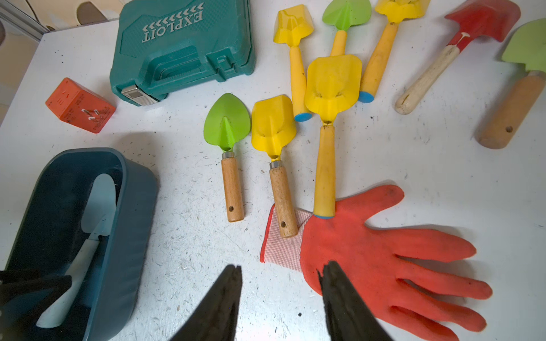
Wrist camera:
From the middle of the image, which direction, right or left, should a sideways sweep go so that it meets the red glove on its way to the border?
Right.
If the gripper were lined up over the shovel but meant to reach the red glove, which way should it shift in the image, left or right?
Right.
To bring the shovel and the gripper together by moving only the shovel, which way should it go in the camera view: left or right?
Right.
